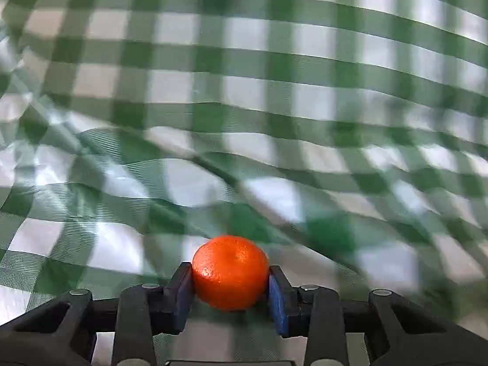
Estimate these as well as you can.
the small orange mandarin near <230, 270> depth estimate - 0.121 metres
grip width for the small orange mandarin near <230, 270> - 0.029 metres
